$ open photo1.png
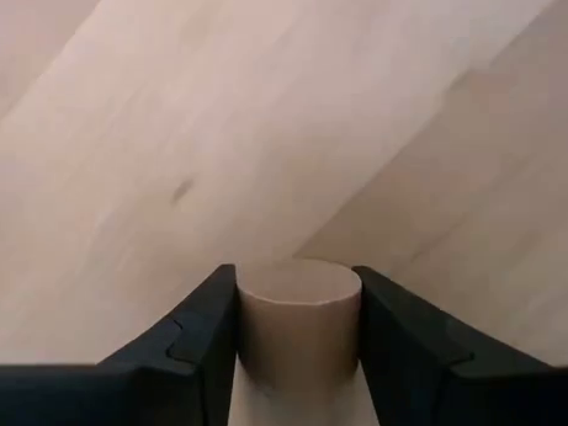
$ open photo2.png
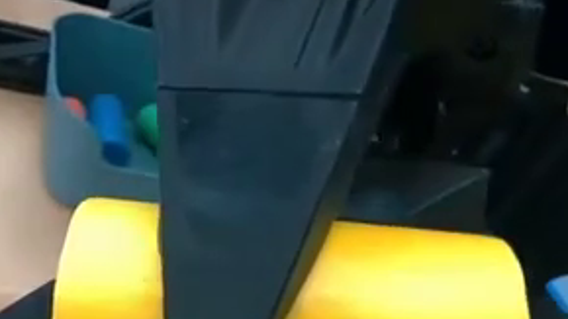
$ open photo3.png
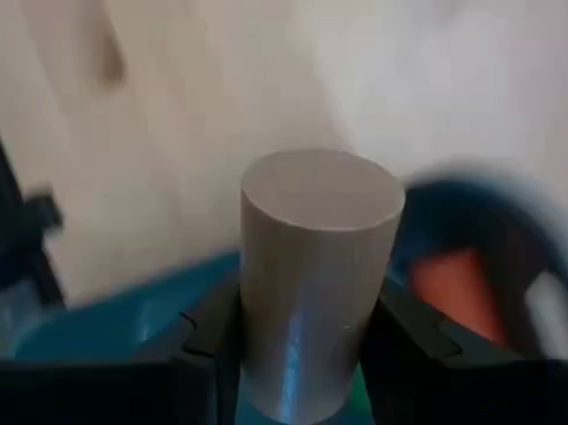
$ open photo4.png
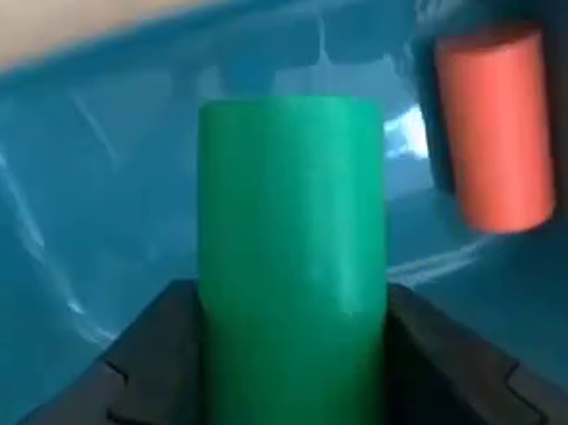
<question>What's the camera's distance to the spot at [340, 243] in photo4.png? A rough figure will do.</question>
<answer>84 mm</answer>
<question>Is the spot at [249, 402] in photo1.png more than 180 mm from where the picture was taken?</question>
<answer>No</answer>
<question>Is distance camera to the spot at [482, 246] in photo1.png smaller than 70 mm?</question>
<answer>No</answer>
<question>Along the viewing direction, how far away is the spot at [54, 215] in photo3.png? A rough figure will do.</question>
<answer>228 mm</answer>
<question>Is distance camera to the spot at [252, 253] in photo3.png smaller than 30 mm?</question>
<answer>No</answer>
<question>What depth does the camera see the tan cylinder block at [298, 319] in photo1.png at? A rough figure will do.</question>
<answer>83 mm</answer>
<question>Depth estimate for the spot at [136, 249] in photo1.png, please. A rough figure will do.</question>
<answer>122 mm</answer>
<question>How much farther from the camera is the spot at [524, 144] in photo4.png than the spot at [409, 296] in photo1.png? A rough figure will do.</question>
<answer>124 mm</answer>
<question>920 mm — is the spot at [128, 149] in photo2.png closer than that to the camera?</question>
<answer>Yes</answer>
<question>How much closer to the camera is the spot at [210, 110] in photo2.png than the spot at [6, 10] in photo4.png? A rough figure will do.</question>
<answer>111 mm</answer>
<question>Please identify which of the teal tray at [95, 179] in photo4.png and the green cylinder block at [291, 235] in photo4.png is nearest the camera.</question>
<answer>The green cylinder block</answer>
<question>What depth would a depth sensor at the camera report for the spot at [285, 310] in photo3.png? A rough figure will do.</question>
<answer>72 mm</answer>
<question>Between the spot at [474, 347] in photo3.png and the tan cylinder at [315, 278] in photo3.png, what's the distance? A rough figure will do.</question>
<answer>28 mm</answer>
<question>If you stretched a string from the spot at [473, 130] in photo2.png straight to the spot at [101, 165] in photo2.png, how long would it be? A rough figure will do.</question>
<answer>291 mm</answer>
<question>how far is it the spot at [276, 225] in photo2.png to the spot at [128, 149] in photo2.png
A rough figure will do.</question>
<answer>399 mm</answer>
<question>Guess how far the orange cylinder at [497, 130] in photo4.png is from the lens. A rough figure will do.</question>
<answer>207 mm</answer>
